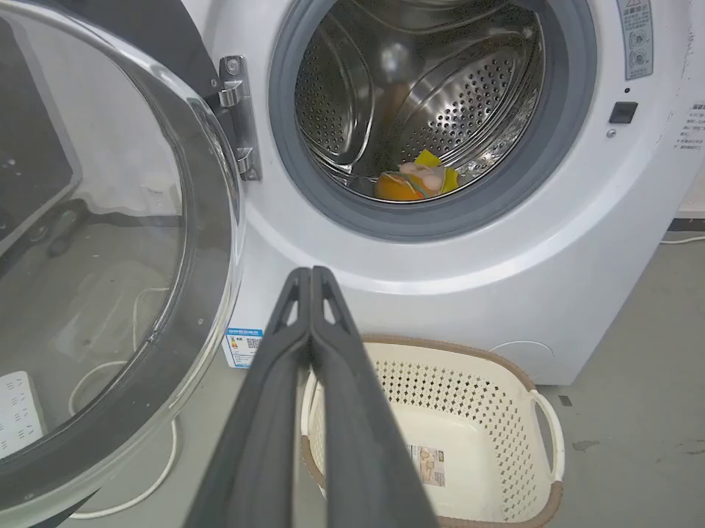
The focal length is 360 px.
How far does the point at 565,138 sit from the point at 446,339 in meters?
0.324

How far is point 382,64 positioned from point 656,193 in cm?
49.9

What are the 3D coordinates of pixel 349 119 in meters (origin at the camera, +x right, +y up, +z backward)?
(-0.006, 0.305, -0.756)

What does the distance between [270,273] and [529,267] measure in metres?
0.348

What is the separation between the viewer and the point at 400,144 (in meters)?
0.792

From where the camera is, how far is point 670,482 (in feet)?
1.804

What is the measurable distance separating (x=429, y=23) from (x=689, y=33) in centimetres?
42.8

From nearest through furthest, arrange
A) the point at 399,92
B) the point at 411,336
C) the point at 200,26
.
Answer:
the point at 200,26 → the point at 411,336 → the point at 399,92

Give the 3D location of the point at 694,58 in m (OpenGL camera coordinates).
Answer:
(0.315, 0.190, -0.336)

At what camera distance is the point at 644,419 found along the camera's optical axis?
24.77 inches

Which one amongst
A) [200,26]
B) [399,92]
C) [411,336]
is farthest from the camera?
[399,92]

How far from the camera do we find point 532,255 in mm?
489

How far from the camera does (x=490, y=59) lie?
2.187ft

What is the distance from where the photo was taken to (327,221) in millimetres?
480

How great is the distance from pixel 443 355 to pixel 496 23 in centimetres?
57.9

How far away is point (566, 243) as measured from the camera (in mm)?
467

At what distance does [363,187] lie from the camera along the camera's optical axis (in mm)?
743

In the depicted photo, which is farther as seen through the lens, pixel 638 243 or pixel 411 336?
pixel 411 336

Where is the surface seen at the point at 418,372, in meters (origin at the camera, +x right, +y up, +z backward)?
(0.104, -0.175, -0.594)

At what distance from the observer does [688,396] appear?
2.170 ft

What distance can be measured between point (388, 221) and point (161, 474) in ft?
1.703

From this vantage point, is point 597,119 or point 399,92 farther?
point 399,92

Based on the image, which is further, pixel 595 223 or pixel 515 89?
pixel 515 89
